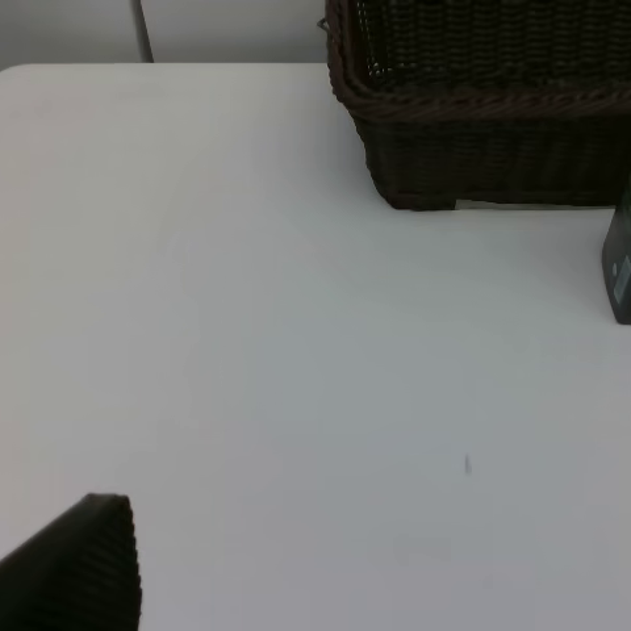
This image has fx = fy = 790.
Measured from the fingertips in the gripper frame, the brown basket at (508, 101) lies 7.5 cm to the right, 1.2 cm up and 36.6 cm forward.
